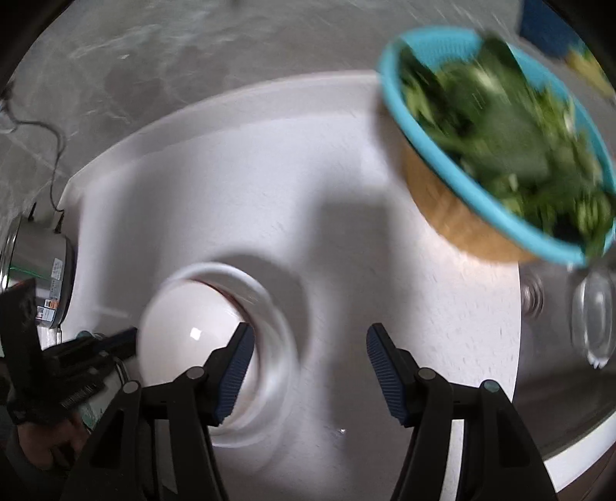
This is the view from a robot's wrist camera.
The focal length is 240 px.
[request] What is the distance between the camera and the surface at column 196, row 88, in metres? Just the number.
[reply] 0.236
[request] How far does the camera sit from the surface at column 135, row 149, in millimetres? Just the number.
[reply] 336
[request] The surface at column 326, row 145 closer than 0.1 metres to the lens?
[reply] no
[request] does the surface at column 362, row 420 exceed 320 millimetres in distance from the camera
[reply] no
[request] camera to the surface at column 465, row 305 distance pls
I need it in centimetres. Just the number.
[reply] 18.0
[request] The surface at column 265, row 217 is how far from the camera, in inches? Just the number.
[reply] 9.6
